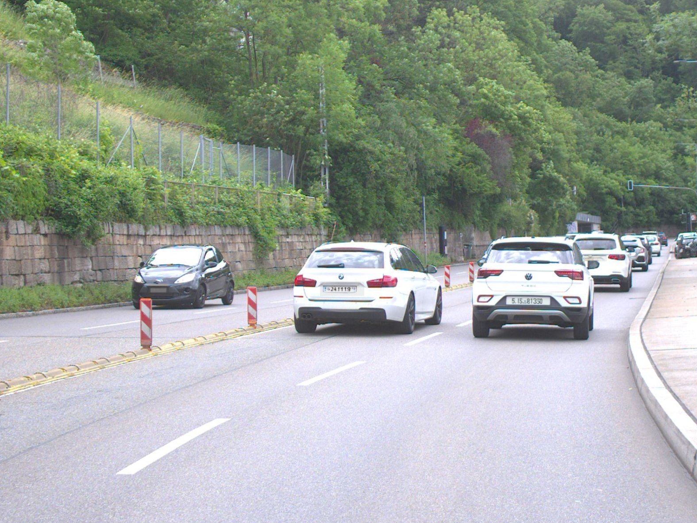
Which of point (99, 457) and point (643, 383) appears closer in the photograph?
point (99, 457)

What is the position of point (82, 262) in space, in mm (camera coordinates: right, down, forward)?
(-6097, 23, 34860)

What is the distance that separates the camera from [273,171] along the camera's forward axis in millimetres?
62183

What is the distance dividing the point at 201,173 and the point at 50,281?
52.5 feet

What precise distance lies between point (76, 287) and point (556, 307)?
15409mm

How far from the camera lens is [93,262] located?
35.5 m

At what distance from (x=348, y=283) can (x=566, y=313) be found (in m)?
3.28

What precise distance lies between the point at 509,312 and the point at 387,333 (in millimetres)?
2824

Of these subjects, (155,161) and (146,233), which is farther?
(155,161)

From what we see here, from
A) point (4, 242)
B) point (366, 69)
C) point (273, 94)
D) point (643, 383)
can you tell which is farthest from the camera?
point (366, 69)

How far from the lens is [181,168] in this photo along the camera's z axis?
4722cm

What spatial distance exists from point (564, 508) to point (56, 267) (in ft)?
85.1

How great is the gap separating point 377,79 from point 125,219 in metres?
38.4

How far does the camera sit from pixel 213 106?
67.0 m

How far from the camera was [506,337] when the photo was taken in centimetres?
2365

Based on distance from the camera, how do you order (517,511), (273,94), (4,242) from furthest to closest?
(273,94)
(4,242)
(517,511)

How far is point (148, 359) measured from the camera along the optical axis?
18951mm

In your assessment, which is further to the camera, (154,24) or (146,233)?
(154,24)

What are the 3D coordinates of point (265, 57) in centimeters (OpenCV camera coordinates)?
(-369, -903, 6756)

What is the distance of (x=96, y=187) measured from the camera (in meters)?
35.3

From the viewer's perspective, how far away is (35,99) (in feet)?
124

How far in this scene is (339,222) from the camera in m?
62.5

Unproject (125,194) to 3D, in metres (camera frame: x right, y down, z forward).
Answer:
(-5.33, -1.59, 36.31)
